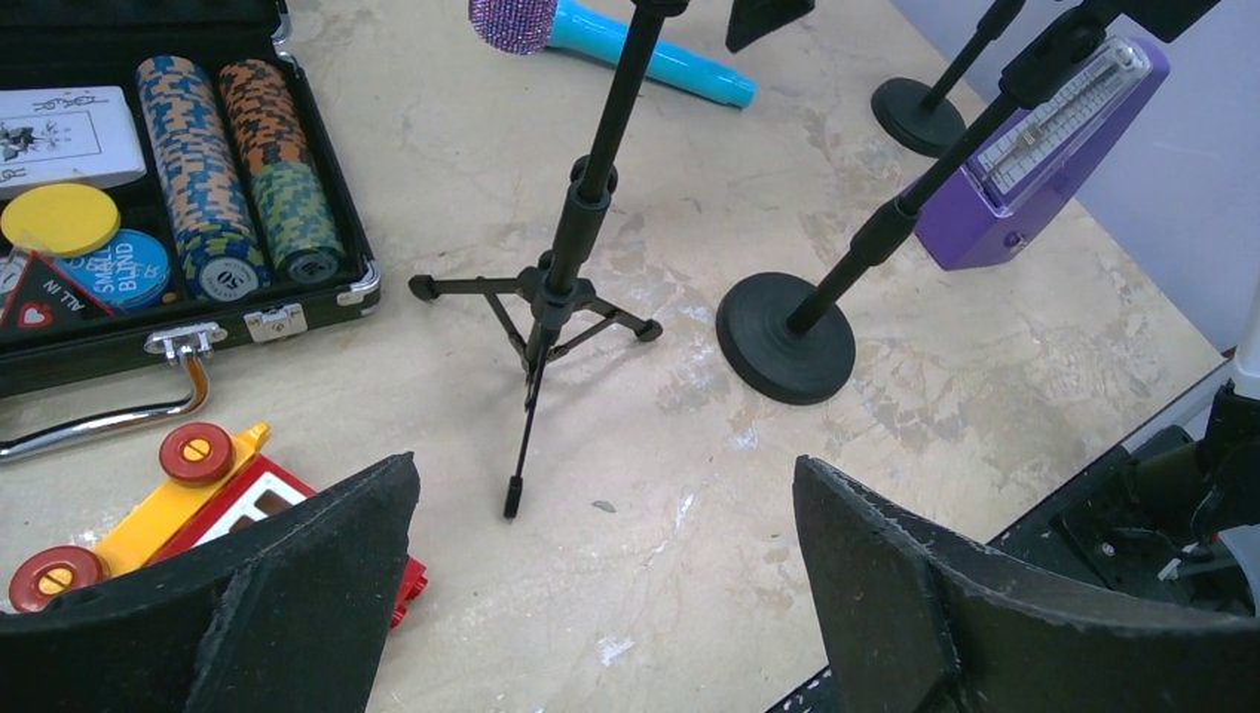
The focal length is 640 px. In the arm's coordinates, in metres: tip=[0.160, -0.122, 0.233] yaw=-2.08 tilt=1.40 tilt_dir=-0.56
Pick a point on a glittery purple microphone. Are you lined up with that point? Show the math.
Glittery purple microphone: pixel (526, 37)
Going straight down, the gripper lands at: (504, 625)
Gap right in the picture ~ -0.034 m, after correcting for the viewing angle (in raw pixels, the point is right of the landing spot)
Gap up in the picture ~ 0.216 m
Picture right, in the arm's axes = (cos(yaw), sin(yaw)) = (cos(-2.08), sin(-2.08)) = (-0.487, -0.873)
Picture up, in the arm's axes = (-sin(yaw), cos(yaw)) = (0.873, -0.487)
Move = gap right * picture right + gap up * picture up = -0.034 * (-0.487, -0.873) + 0.216 * (0.873, -0.487) = (0.205, -0.076) m
Target = tip + move = (0.160, -0.122) + (0.205, -0.076) = (0.365, -0.198) m
Length of the move = sqrt(0.205**2 + (-0.076)**2) = 0.219 m
Lined up (within 0.02 m)? 0.219 >= 0.02, so no
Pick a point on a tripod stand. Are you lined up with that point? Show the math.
Tripod stand: pixel (557, 293)
Going straight down, the gripper lands at: (504, 625)
Gap right in the picture ~ 0.001 m
Gap up in the picture ~ 0.144 m
Picture right, in the arm's axes = (cos(yaw), sin(yaw)) = (cos(-2.08), sin(-2.08)) = (-0.487, -0.873)
Picture up, in the arm's axes = (-sin(yaw), cos(yaw)) = (0.873, -0.487)
Move = gap right * picture right + gap up * picture up = 0.001 * (-0.487, -0.873) + 0.144 * (0.873, -0.487) = (0.125, -0.071) m
Target = tip + move = (0.160, -0.122) + (0.125, -0.071) = (0.285, -0.193) m
Length of the move = sqrt(0.125**2 + (-0.071)**2) = 0.144 m
Lined up (within 0.02 m)? 0.144 >= 0.02, so no
